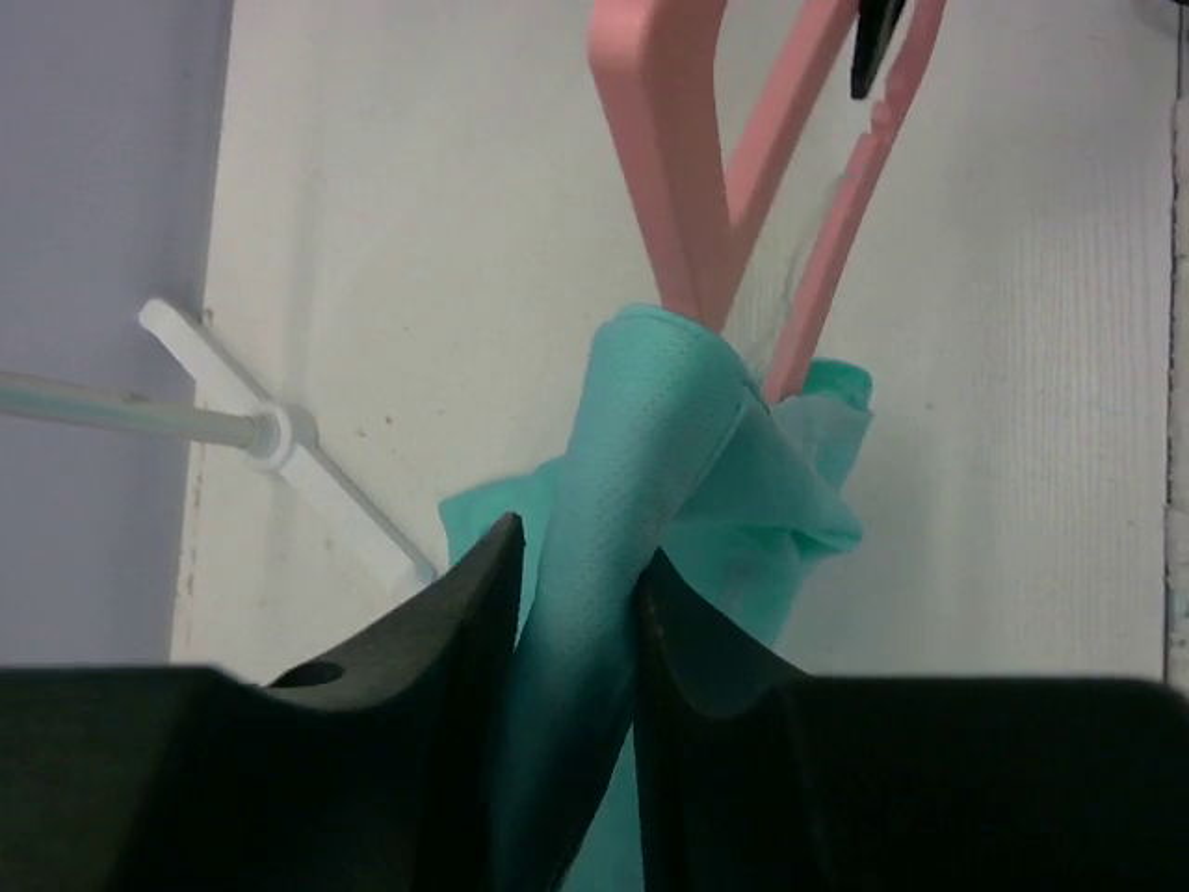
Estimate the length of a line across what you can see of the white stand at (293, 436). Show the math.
Real span ~ 5.5 cm
Endpoints: (262, 470), (312, 417)
Apparent span = sqrt((312 - 262)**2 + (470 - 417)**2) = 73 px
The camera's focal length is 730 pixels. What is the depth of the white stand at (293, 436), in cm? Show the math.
Distance = focal length * real span / apparent span = 730 * 5.5 / 73 = 55.0 cm
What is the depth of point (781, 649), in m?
0.439
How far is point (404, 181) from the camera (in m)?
0.566
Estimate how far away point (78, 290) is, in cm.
57.9
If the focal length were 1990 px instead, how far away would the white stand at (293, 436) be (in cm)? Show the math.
Distance = focal length * real span / apparent span = 1990 * 5.5 / 73 = 149.9 cm
